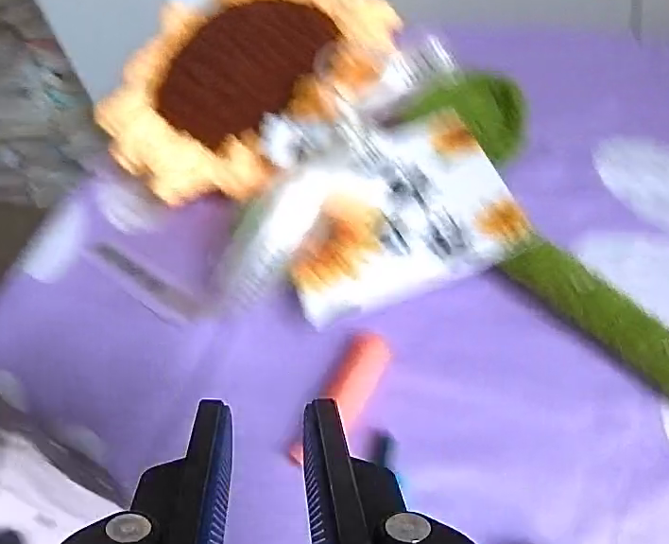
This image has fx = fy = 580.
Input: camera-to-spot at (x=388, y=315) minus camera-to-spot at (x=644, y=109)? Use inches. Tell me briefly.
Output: Close to -2.0 inches.
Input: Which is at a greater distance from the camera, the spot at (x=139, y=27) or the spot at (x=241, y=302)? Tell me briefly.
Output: The more distant is the spot at (x=139, y=27).
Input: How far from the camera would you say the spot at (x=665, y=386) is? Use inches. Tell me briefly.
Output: The depth is 8.4 inches.
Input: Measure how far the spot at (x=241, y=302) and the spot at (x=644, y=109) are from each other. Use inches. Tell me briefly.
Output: approx 11.0 inches
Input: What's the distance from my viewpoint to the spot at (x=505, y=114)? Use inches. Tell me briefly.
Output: I'd say 12.9 inches.
